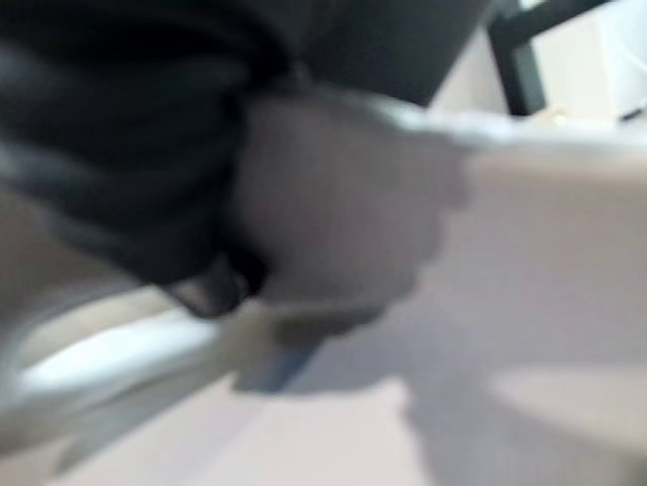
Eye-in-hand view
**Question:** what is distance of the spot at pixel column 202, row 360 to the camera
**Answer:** 0.110 m

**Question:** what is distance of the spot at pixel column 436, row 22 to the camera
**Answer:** 0.070 m

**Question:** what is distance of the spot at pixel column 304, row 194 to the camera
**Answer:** 0.082 m

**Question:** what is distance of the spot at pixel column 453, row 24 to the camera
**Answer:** 0.071 m

